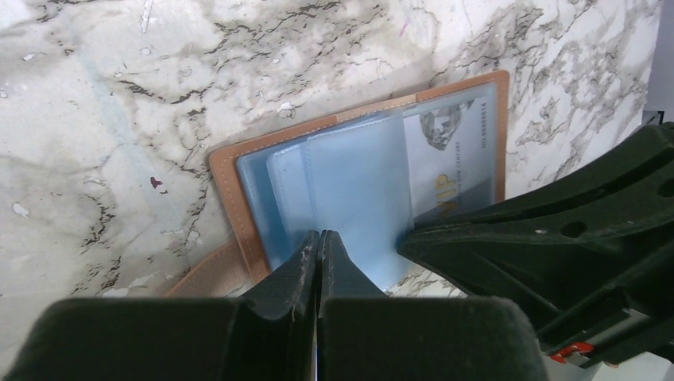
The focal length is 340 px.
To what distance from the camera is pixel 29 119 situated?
4.08 inches

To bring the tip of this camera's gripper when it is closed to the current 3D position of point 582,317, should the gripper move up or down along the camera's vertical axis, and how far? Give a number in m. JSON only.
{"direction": "down", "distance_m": 0.035}

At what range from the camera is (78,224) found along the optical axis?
118mm

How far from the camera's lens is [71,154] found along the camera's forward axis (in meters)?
0.112

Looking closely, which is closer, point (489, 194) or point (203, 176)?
point (203, 176)

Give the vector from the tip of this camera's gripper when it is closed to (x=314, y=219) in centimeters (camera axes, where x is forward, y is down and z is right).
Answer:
(0.6, -0.8, -0.4)

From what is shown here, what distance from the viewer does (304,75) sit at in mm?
155

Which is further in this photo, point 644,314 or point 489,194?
point 489,194

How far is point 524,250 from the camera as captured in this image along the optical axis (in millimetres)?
160

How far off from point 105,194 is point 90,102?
0.032 m

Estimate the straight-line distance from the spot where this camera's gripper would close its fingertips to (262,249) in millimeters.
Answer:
30

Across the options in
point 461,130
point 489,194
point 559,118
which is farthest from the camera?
point 559,118

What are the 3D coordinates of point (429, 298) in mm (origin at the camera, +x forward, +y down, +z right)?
(35, 10, 9)

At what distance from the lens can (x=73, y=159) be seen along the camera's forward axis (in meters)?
0.112

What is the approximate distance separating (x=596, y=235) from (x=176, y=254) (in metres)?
0.167

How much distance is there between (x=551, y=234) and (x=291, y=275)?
11.4 centimetres

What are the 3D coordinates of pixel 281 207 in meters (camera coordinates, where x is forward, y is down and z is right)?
(0.148, 0.006, -0.025)

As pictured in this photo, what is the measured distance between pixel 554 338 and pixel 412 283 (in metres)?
0.101

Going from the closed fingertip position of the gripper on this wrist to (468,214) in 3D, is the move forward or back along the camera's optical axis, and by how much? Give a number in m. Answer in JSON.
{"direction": "forward", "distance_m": 0.028}

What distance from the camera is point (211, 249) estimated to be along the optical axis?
0.491 feet

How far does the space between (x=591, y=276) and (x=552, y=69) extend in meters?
0.217

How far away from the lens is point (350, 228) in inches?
6.60

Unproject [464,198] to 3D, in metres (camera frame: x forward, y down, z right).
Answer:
(0.204, 0.002, 0.074)

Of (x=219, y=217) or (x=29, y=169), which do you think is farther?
(x=219, y=217)

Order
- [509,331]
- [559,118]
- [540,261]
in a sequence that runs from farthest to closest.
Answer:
1. [559,118]
2. [540,261]
3. [509,331]

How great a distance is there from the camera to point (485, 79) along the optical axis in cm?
18.6
